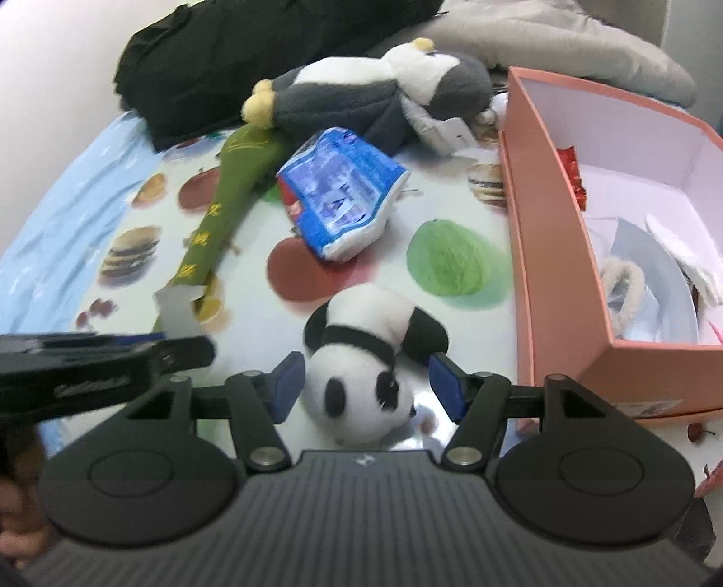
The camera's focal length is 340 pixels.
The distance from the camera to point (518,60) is 0.49 m.
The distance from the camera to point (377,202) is 0.27 m.
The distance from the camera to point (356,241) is 0.27 m.
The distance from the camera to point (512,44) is 0.46 m.
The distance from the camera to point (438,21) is 0.45 m.
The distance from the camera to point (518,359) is 0.21 m.
